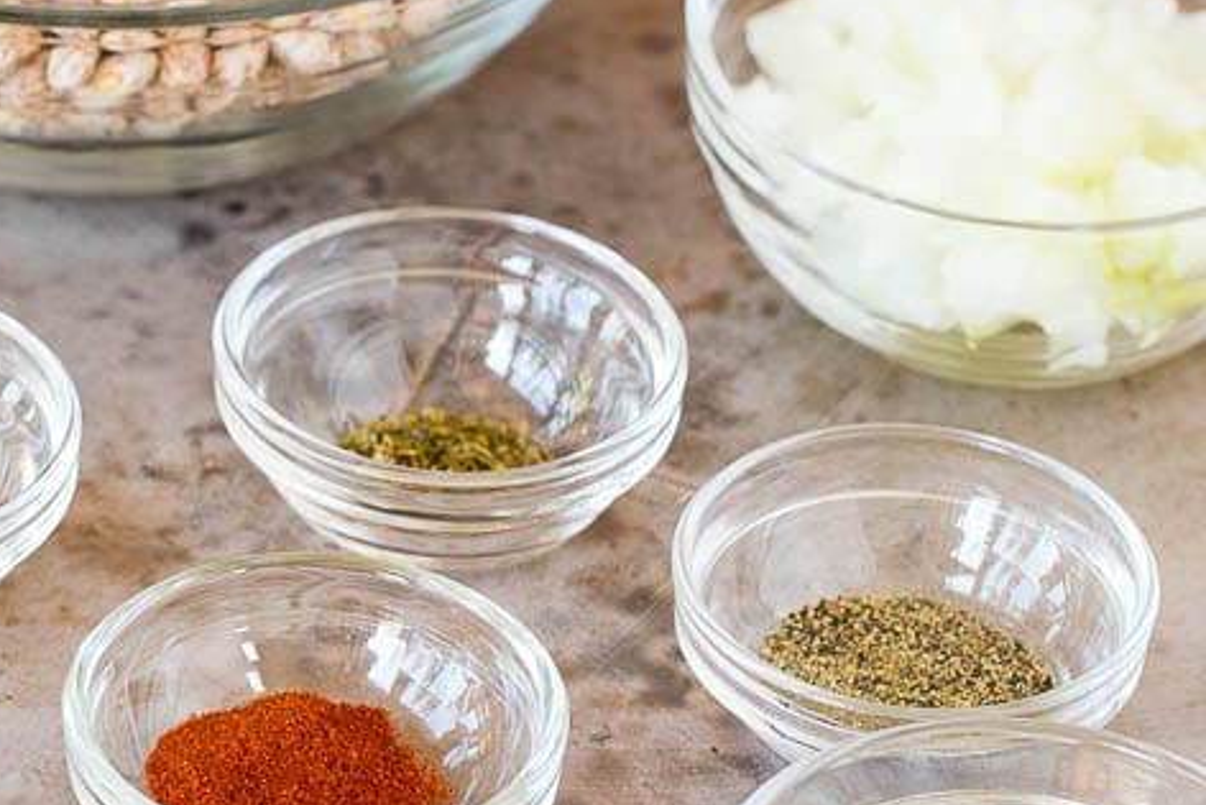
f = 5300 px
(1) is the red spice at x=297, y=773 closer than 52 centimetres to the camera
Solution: No
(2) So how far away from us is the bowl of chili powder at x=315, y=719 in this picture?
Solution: Approximately 66.8 centimetres.
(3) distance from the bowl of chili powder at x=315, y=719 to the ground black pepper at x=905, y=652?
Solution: Just about 8.0 centimetres.
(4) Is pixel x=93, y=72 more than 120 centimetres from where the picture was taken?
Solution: No
